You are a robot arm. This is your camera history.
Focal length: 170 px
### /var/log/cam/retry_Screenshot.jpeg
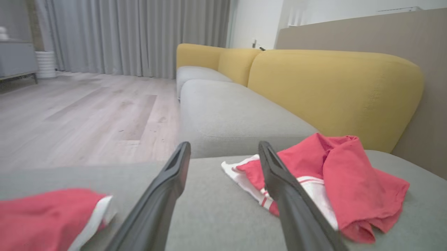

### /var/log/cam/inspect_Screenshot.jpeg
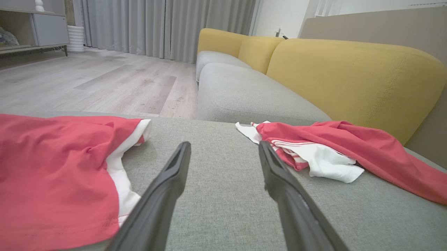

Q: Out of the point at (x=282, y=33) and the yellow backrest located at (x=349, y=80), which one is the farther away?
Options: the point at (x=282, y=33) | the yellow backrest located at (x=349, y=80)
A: the point at (x=282, y=33)
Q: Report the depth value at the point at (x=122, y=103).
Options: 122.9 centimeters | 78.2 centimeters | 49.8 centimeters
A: 122.9 centimeters
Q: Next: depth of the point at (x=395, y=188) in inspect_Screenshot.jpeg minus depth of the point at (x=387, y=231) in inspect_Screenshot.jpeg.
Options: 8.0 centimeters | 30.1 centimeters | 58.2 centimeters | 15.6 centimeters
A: 8.0 centimeters
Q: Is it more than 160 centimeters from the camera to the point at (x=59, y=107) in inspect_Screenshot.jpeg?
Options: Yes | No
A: No
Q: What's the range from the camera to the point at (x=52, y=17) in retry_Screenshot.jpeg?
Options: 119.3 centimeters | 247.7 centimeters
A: 247.7 centimeters
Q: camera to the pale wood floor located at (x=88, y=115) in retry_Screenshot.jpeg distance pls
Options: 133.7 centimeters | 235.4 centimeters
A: 133.7 centimeters
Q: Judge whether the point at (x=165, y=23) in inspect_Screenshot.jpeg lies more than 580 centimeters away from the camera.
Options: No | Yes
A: No
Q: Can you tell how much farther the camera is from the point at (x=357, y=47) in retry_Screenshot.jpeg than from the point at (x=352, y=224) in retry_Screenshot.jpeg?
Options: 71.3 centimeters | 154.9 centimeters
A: 71.3 centimeters
